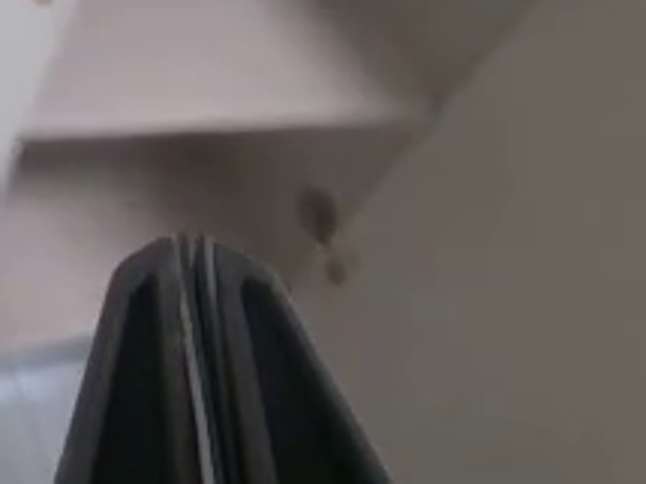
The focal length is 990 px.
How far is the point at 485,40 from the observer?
78.7 centimetres

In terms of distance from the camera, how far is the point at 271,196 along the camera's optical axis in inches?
38.92

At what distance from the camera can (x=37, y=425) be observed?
0.947m

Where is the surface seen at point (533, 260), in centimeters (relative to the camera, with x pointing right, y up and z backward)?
(15.2, -1.5, -78.1)

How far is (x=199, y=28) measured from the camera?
743 millimetres

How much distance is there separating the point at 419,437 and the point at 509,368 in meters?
0.118

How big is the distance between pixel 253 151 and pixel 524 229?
32.4 centimetres

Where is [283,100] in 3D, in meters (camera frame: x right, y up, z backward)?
(-0.033, 0.104, -0.743)

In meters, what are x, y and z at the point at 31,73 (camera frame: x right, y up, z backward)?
(-0.163, 0.095, -0.533)

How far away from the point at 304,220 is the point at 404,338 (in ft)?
0.512

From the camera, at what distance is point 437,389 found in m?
0.861

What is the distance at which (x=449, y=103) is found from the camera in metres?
0.812

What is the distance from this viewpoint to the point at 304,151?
949 mm

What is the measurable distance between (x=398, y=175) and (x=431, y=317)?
12.2 cm

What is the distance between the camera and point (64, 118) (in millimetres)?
603

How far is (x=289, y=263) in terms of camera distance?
0.975 metres

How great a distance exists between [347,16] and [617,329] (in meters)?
0.330
